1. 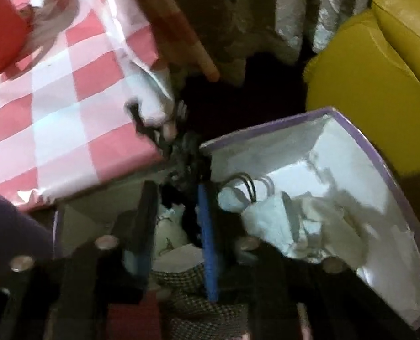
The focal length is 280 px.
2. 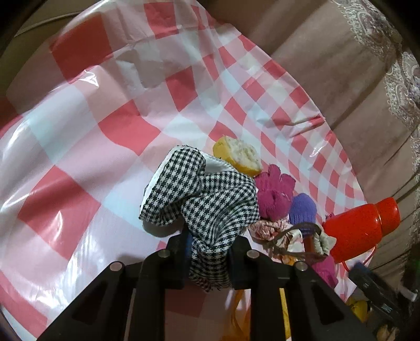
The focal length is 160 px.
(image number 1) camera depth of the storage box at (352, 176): 295 mm
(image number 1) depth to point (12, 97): 276 mm
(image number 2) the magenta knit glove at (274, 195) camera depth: 162 mm
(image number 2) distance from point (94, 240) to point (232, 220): 100 mm
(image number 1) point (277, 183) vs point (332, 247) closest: point (332, 247)
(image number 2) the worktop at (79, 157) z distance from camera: 100 mm
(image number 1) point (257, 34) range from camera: 859 mm
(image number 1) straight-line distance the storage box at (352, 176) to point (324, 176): 58 mm
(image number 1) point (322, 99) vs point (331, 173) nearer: point (331, 173)
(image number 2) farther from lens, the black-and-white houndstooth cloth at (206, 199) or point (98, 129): point (98, 129)
